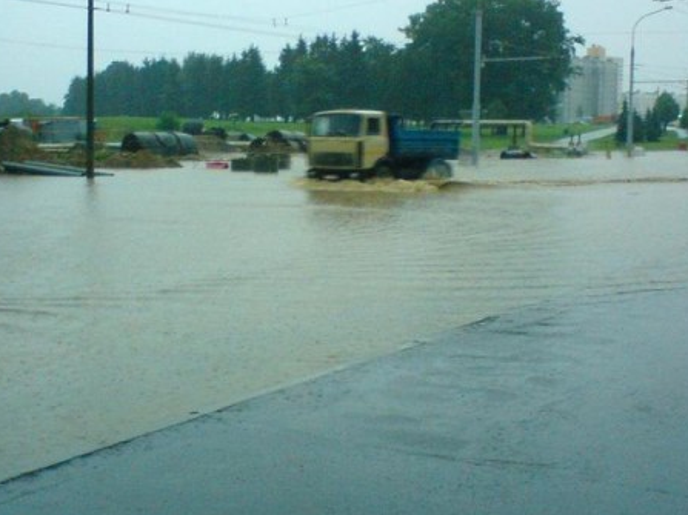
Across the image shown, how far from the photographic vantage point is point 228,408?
7.62m

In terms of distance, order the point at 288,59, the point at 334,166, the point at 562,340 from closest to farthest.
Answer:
the point at 562,340, the point at 334,166, the point at 288,59

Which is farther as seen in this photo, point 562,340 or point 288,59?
point 288,59

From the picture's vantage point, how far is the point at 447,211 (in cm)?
2594

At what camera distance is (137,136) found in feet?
198

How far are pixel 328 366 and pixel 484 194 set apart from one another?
2446 centimetres

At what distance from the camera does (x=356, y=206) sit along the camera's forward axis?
2696 cm

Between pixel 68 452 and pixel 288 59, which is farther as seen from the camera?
pixel 288 59

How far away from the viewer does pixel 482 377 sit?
28.5 feet

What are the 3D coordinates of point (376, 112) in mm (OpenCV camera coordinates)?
(1041, -4661, 35866)

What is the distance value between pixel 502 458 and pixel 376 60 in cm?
7509

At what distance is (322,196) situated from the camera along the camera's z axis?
101 ft

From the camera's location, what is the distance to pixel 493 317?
1155cm

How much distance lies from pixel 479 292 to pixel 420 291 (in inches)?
27.7

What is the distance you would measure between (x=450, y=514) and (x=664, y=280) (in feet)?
32.4

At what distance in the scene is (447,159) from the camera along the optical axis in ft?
127

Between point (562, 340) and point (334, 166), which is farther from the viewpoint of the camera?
point (334, 166)

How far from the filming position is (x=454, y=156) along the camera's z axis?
1528 inches

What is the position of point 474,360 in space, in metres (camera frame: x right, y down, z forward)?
(1.09, 0.86, 9.31)

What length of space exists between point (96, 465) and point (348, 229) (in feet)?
49.1

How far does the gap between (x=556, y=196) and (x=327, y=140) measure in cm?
753

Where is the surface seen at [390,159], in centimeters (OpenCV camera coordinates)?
(148, -316, 3575)

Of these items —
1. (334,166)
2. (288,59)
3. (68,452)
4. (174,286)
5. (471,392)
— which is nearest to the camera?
(68,452)
